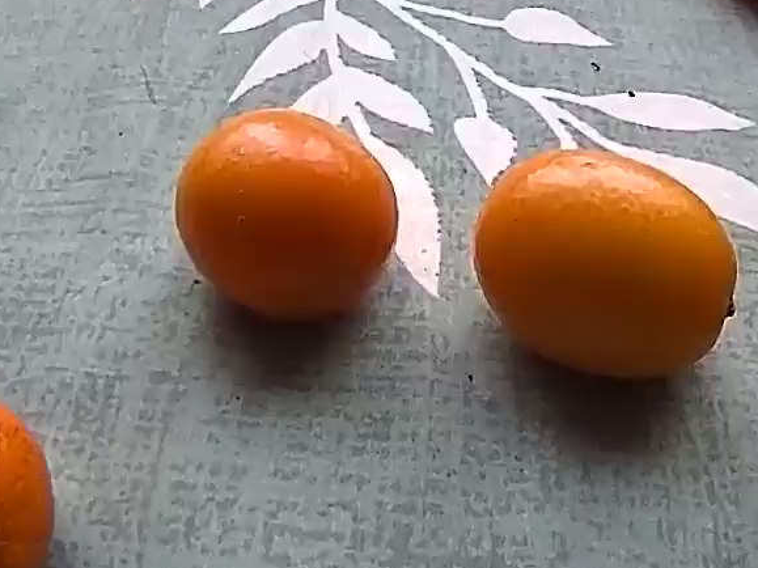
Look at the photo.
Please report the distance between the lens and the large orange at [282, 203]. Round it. 13 cm or so.
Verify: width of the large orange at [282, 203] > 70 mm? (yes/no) no
